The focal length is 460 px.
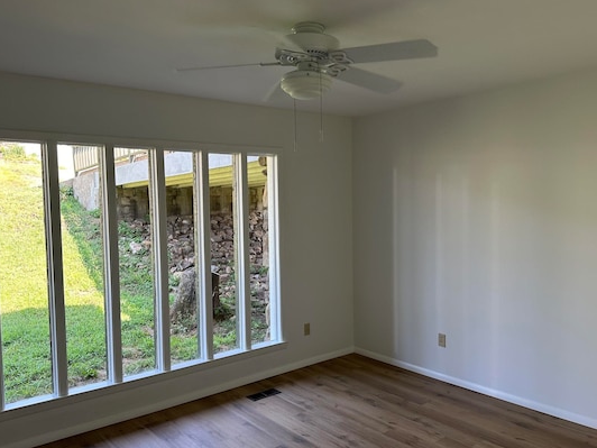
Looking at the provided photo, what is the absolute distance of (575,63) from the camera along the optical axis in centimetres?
290

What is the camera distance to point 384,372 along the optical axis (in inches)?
164

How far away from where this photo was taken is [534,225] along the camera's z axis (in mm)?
3322

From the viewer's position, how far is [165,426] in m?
3.18

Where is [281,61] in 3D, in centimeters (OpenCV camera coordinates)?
(-8, -76, 218)

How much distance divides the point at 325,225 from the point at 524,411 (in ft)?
7.29

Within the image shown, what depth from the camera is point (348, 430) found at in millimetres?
3094

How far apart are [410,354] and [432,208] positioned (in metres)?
1.35

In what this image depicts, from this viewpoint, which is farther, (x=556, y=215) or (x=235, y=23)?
(x=556, y=215)

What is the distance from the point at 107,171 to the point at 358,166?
7.75ft

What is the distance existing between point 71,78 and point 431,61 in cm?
225

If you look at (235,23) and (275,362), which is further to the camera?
(275,362)

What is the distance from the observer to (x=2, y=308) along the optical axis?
113 inches

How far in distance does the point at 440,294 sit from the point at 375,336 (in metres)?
0.89

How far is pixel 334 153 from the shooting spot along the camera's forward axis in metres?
4.52

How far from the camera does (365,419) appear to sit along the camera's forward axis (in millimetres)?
3250

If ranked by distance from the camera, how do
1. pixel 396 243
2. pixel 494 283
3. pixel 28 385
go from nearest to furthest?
1. pixel 28 385
2. pixel 494 283
3. pixel 396 243

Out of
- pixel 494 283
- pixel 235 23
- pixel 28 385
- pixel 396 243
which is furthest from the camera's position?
pixel 396 243

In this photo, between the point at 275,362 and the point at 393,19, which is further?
the point at 275,362

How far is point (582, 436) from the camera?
2964 millimetres

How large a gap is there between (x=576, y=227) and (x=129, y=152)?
314cm

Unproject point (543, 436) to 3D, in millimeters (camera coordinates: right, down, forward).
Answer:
(1569, 1358, 2974)

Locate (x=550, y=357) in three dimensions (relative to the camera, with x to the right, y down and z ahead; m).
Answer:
(1.76, 0.94, 3.27)
